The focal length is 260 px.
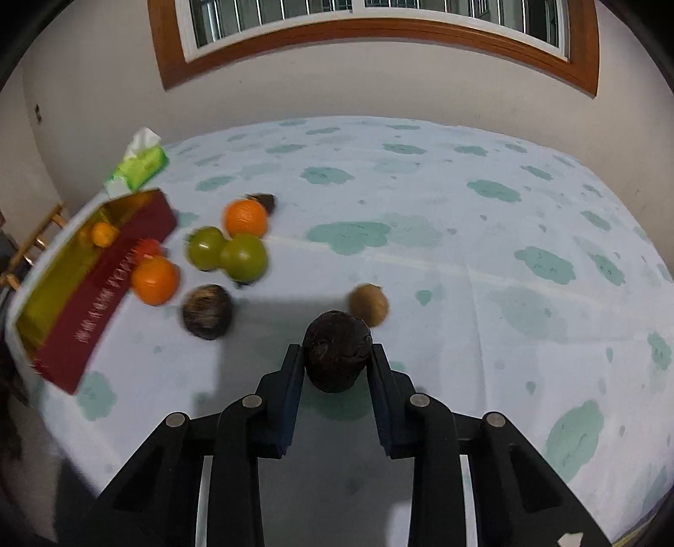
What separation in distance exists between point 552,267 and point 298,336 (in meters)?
0.221

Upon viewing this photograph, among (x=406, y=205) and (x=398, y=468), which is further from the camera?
(x=406, y=205)

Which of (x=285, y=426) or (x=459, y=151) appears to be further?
(x=459, y=151)

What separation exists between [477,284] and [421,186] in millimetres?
143

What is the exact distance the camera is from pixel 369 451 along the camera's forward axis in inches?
4.27

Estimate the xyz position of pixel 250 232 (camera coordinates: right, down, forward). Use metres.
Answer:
(-0.068, -0.044, 0.199)

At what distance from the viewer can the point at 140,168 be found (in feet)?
1.217

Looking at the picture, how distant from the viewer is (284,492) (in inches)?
3.80

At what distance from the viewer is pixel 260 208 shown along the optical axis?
7.95 inches

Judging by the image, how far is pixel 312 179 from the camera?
287 mm

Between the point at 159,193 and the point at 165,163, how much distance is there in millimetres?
338

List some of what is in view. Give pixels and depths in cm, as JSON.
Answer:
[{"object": "dark fruit", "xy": [337, 356], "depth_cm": 10.9}, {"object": "desk", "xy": [464, 211], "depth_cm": 22.6}]

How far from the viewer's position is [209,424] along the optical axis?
0.222 ft

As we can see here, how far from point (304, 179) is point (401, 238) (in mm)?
150

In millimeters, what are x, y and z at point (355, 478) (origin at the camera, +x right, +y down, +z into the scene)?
(10, 93, 100)

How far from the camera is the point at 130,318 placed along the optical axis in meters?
0.176

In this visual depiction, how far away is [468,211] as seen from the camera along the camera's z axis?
22.5cm

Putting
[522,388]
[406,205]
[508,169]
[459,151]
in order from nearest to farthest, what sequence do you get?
1. [522,388]
2. [406,205]
3. [508,169]
4. [459,151]
